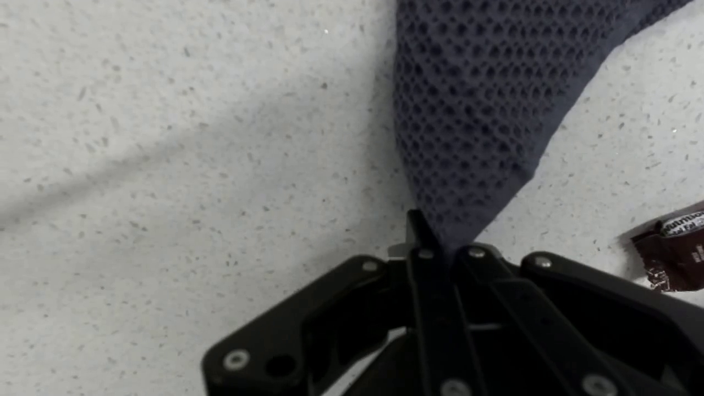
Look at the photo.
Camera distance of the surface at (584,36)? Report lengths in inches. 5.7
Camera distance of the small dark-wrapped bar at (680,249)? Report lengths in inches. 7.1
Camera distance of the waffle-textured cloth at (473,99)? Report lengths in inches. 5.5
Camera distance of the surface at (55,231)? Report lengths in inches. 6.7
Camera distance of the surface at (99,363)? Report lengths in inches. 8.2
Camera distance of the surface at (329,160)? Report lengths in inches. 6.5
